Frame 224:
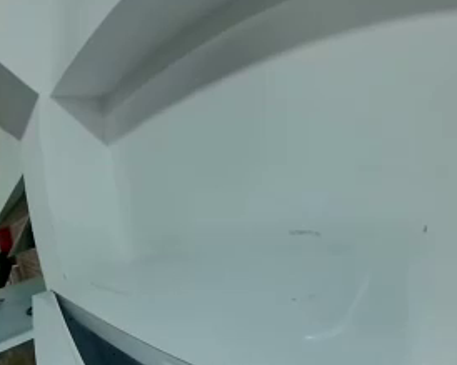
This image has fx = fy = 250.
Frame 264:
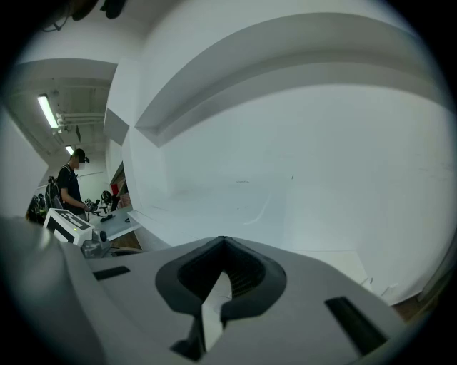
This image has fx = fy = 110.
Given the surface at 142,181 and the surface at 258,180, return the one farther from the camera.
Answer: surface at 142,181
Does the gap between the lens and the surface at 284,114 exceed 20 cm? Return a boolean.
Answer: true
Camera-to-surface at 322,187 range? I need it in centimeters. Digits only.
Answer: 27.3
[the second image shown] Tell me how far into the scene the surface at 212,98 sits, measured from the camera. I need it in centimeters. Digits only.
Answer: 39.3
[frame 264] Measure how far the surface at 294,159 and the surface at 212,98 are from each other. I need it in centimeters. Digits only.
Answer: 41.4
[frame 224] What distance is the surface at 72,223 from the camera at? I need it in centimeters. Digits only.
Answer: 63.5
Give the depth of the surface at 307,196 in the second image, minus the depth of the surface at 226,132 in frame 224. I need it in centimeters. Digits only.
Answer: -17.1
